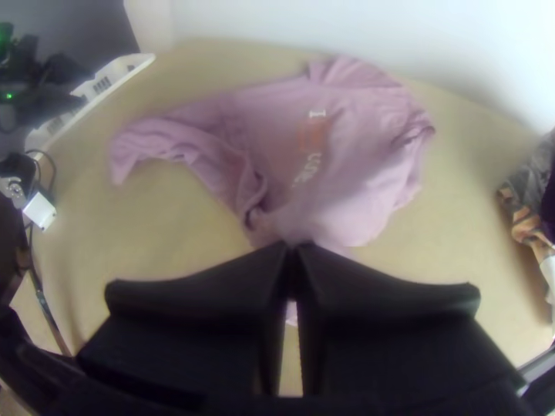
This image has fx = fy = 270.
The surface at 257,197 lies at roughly 325mm from the camera.
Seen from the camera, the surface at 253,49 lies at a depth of 607mm.
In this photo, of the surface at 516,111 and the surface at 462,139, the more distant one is the surface at 516,111.
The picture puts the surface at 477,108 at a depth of 381mm.
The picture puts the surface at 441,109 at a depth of 391mm.
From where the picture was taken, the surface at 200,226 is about 331mm away.
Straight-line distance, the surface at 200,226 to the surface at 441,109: 450mm.
